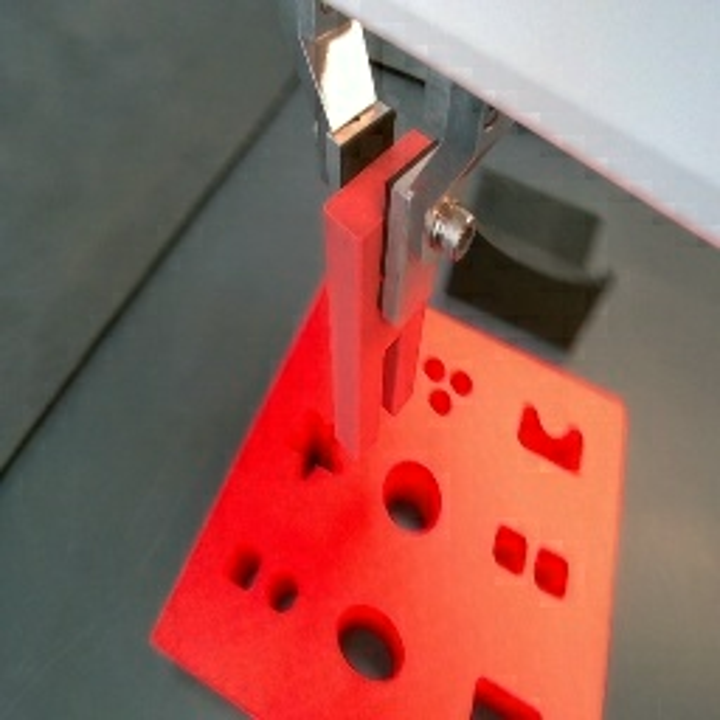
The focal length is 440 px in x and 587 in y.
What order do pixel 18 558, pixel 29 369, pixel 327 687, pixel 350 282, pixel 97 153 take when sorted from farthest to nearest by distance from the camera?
pixel 97 153
pixel 29 369
pixel 18 558
pixel 327 687
pixel 350 282

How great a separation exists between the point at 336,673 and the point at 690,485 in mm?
294

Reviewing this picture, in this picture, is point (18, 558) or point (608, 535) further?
point (18, 558)

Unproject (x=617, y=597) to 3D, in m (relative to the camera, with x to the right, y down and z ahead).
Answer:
(0.182, 0.121, 0.299)

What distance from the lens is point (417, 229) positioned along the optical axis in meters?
0.115

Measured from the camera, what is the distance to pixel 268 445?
28.3 cm

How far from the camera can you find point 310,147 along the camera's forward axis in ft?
1.607

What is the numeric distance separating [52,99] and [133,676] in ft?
1.066

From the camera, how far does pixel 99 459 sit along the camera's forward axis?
0.326 meters

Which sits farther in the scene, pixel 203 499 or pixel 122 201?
pixel 122 201

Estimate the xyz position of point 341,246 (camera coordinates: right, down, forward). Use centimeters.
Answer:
(-0.3, -2.4, 12.3)

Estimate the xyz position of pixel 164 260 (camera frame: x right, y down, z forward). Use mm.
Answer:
(-175, -72, 411)

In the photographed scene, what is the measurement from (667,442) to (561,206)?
181 millimetres

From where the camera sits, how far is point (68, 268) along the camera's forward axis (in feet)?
1.149

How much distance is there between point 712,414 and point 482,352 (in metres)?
0.214

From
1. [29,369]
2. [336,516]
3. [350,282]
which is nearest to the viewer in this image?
[350,282]

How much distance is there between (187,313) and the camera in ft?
1.268

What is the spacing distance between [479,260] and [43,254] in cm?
34.6

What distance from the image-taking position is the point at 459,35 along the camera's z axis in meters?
0.073

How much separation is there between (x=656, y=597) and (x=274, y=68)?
53.4cm

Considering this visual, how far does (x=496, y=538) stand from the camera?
27.1 centimetres

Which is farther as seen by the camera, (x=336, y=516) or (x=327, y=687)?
(x=336, y=516)

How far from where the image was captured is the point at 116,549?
299mm
